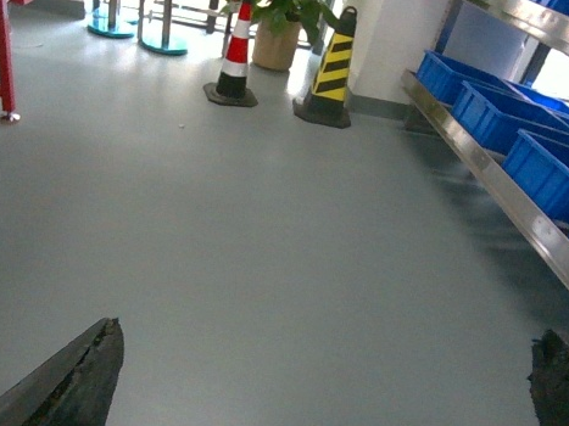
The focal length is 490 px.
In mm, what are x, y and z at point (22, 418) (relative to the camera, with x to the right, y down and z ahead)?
(-39, 31, 72)

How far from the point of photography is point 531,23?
1896 millimetres

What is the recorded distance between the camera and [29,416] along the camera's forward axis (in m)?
0.073

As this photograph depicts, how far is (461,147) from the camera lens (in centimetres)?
223.9

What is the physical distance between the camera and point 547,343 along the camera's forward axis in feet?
0.357

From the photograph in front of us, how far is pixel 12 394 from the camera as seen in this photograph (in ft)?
0.251

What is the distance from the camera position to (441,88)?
250.3 cm

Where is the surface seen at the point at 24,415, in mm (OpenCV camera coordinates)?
(-39, 30, 72)

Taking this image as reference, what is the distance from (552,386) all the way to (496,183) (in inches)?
80.12

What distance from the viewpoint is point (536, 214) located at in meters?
1.734

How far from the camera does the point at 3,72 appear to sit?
201.5cm

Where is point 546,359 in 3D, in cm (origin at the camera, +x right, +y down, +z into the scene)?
(5.4, 3.0, 10.2)

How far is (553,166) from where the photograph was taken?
5.701 feet
